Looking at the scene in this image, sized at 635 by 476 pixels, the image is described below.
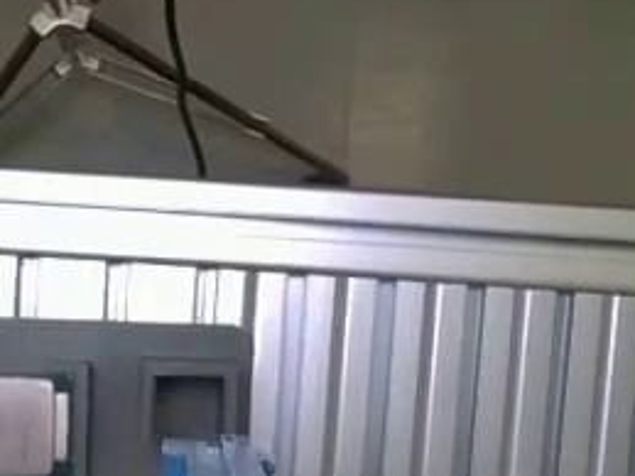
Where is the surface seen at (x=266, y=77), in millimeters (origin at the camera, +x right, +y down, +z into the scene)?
(-68, -199, 1259)

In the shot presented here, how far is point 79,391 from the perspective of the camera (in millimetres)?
395

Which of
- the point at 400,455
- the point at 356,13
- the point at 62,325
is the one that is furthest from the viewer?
the point at 356,13

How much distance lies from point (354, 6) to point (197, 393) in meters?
0.950

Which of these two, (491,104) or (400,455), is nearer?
(400,455)

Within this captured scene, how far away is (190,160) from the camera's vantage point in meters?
1.204

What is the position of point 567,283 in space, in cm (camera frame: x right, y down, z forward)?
(10.9, 2.2, 45.6)

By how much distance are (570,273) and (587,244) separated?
0.016 m

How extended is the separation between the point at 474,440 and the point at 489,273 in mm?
74

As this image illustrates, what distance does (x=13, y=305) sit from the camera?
40.9cm

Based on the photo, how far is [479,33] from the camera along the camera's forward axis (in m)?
1.314

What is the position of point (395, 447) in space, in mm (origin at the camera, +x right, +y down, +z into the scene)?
(35, 93, 435)

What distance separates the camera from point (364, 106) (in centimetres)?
127.9

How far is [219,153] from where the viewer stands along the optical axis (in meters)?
1.210

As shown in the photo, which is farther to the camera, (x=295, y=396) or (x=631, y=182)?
(x=631, y=182)

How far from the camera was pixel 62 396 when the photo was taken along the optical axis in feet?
1.285

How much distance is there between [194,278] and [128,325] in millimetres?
37

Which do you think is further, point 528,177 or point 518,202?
point 528,177

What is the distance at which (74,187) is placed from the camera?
1.365 feet

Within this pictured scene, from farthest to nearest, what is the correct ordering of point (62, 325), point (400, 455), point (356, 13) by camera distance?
point (356, 13) → point (400, 455) → point (62, 325)

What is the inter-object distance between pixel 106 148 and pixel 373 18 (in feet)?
1.233

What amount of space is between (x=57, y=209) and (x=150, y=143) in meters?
0.793

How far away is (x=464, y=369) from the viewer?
445 millimetres
